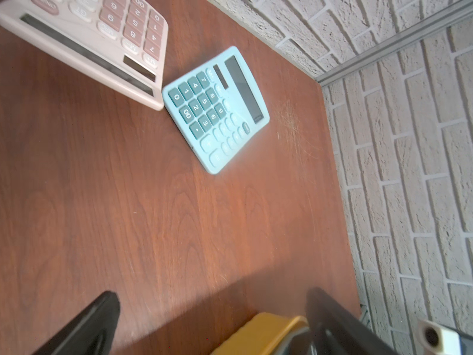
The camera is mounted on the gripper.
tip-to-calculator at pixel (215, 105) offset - Right by 2mm / up by 53mm / forward by 228mm.
